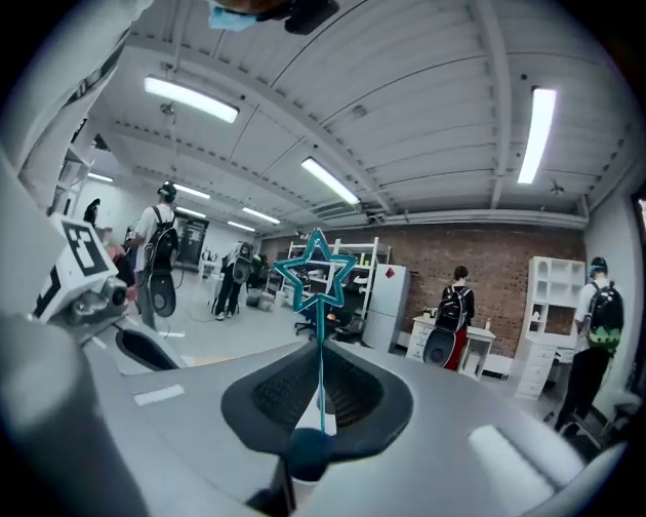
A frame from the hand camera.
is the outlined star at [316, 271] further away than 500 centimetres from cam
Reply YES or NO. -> NO
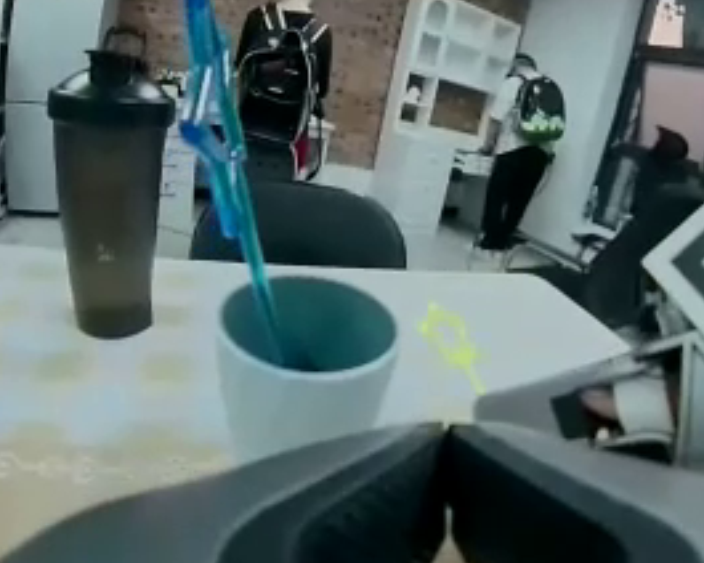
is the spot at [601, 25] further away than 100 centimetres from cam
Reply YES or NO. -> YES
